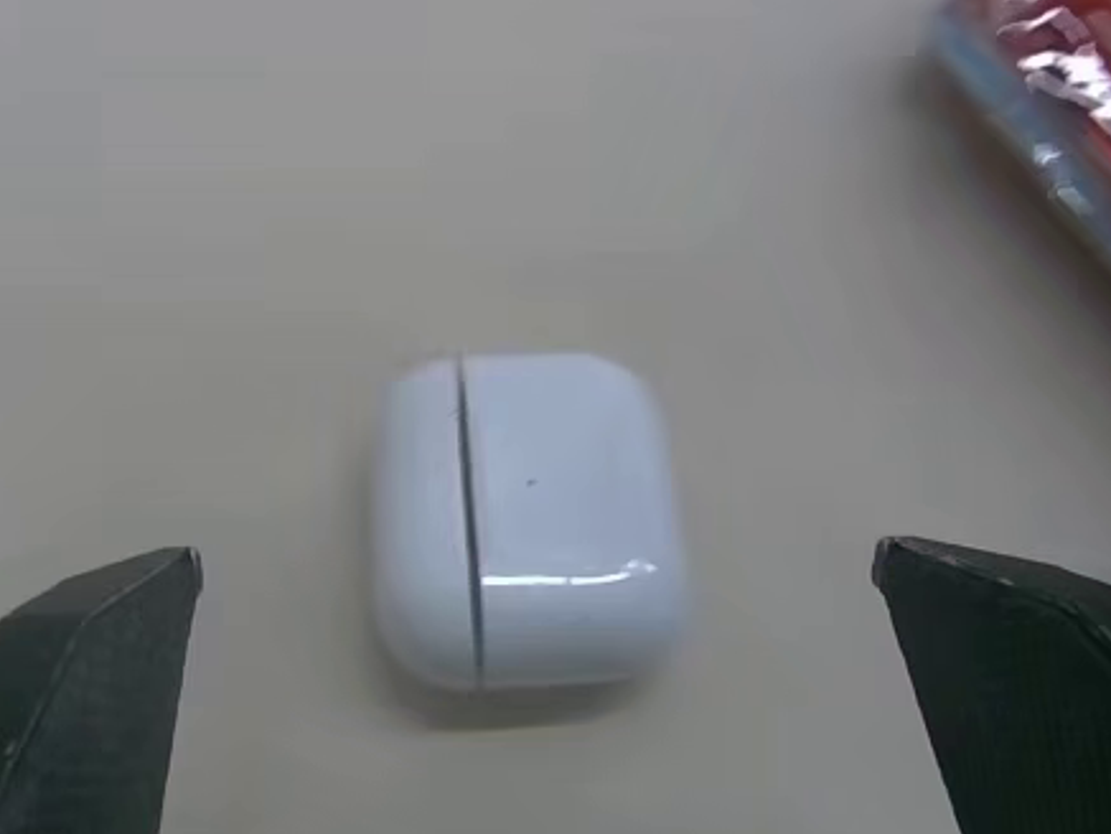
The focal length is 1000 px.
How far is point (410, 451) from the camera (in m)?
0.155
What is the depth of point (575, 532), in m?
0.144
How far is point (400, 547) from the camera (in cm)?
14.6
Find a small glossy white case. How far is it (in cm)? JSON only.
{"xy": [524, 530], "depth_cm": 14.4}
